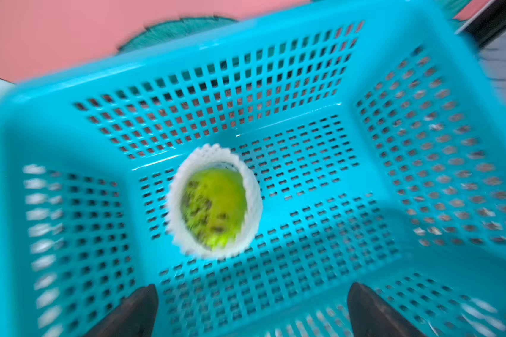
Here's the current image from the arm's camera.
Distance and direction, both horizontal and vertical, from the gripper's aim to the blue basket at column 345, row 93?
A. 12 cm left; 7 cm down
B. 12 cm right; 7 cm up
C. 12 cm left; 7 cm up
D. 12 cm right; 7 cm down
B. 12 cm right; 7 cm up

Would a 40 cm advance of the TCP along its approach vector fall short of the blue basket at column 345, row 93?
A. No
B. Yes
A. No

